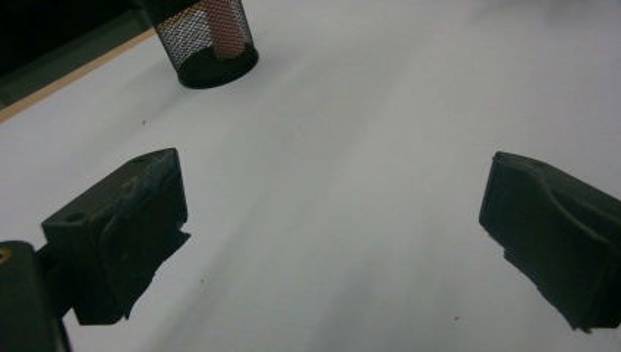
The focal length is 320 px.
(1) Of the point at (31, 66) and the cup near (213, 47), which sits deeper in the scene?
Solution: The point at (31, 66), by depth.
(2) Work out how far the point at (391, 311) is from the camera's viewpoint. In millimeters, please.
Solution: Somewhere near 131 mm.
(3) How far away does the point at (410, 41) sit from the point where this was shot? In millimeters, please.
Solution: Approximately 292 mm.
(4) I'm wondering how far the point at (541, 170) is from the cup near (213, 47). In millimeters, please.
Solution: About 280 mm.
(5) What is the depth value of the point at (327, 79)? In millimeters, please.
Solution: Roughly 271 mm.
